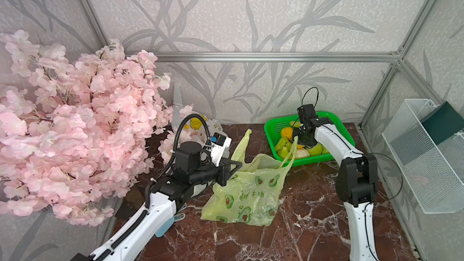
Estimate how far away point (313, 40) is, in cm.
93.3
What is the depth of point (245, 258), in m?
0.816
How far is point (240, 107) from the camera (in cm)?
119.2
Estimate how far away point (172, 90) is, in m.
1.066
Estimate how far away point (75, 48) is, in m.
0.792
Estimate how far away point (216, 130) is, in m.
1.048
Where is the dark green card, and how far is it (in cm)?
(441, 124), 74.4 cm
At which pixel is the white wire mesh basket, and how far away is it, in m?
(448, 180), 0.624 m
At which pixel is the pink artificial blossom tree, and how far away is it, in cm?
(69, 136), 42.3 cm
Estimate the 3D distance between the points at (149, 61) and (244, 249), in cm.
67.8
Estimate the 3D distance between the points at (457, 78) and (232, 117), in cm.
89.7
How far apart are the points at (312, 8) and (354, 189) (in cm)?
65.9
